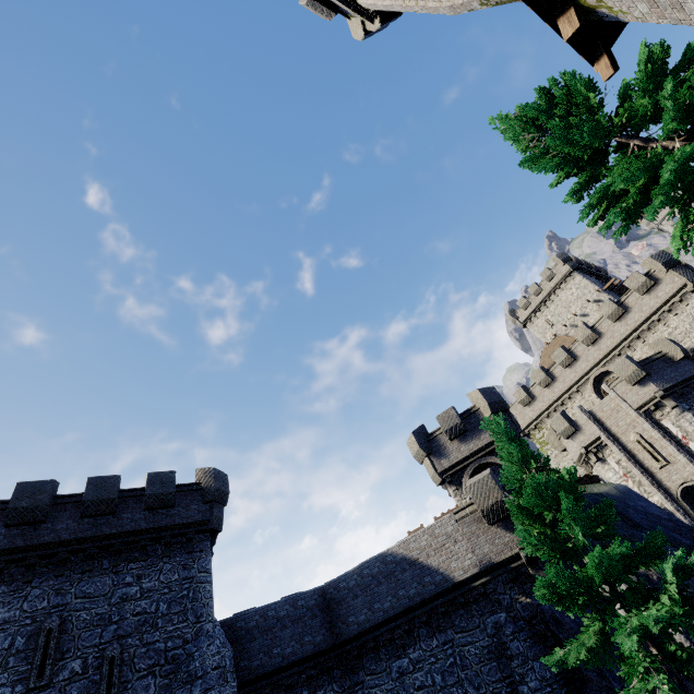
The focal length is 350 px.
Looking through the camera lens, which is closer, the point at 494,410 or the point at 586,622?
the point at 586,622

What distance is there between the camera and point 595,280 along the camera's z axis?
154 ft

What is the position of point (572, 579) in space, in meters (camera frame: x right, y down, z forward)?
(6.12, 6.34, 9.46)

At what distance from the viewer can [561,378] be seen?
1396 inches

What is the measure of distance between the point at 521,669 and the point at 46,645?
17761 millimetres

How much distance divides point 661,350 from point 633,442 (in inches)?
291

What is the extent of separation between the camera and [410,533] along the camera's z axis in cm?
2130

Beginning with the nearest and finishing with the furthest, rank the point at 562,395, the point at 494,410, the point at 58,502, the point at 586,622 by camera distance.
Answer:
the point at 586,622 → the point at 58,502 → the point at 494,410 → the point at 562,395

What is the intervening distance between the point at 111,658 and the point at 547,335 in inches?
2131

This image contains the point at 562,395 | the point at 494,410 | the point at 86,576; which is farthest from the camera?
the point at 562,395

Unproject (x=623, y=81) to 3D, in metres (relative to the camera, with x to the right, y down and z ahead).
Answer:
(9.09, -8.72, 11.51)

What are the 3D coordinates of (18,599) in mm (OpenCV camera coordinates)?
(-12828, 9865, 13578)

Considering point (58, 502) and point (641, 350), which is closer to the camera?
point (58, 502)

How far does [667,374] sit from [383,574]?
2528 centimetres

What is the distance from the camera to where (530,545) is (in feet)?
35.4

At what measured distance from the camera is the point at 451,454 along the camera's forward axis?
73.4 feet

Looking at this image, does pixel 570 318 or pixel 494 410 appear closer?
pixel 494 410

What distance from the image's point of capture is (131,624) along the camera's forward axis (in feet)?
47.0

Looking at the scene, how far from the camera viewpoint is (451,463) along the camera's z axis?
72.5ft

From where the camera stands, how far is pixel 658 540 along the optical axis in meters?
9.63

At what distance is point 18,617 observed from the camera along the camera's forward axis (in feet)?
43.4

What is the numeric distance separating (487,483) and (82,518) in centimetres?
1860

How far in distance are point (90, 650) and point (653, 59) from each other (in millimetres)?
26468
